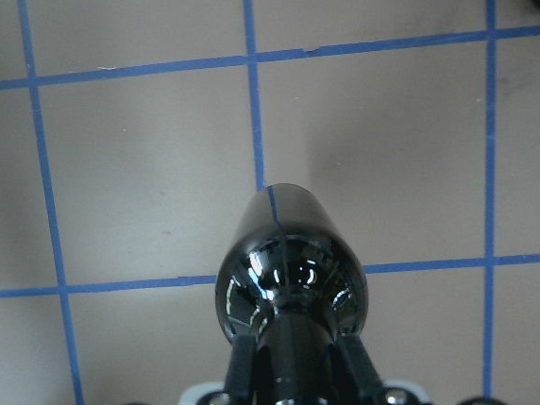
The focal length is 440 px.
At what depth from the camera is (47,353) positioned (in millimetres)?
527

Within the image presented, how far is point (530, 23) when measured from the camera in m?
0.439

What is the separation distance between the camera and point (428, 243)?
1.581ft

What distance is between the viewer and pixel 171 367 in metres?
0.522

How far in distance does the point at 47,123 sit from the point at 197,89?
0.566 ft

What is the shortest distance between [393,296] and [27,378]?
1.482ft

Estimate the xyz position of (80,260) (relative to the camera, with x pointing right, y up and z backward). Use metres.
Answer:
(-0.219, -0.067, -0.505)

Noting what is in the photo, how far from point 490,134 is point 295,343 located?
40.6 cm

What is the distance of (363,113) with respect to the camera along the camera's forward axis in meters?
0.462

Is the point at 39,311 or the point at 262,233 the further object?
the point at 39,311

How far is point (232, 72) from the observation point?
0.461 meters

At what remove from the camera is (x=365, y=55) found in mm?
453

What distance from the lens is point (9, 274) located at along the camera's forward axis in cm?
51.2

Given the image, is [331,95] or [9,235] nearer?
[331,95]

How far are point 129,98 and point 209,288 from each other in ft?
0.752

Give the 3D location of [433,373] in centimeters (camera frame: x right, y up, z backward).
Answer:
(19.0, -19.8, -50.7)

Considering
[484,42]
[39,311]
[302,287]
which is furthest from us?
[39,311]

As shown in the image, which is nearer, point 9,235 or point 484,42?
point 484,42

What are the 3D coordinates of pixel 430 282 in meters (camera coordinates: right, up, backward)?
(0.179, -0.090, -0.489)

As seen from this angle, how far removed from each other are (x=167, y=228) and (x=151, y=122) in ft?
0.393

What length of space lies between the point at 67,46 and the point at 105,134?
0.330 ft

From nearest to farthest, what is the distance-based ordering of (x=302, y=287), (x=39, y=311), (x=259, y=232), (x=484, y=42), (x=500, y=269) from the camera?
(x=302, y=287)
(x=259, y=232)
(x=484, y=42)
(x=500, y=269)
(x=39, y=311)

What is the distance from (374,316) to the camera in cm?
49.9
